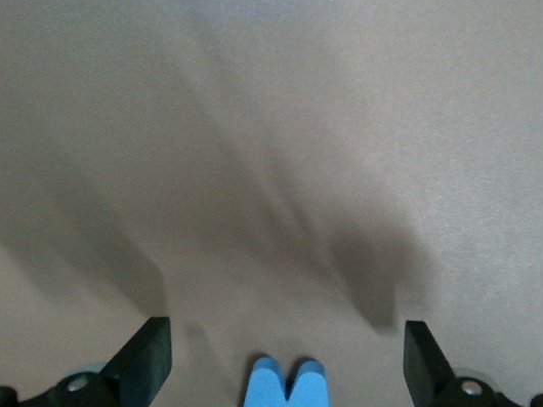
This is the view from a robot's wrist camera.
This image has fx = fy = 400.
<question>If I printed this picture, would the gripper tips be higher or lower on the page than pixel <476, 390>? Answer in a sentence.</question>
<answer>In the picture, the gripper tips appear higher than pixel <476, 390>.</answer>
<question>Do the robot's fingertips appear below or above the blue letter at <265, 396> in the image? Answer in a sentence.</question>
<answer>In the image, the robot's fingertips are above the blue letter at <265, 396>.</answer>
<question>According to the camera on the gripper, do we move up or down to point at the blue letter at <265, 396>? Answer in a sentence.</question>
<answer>I'd say down.</answer>
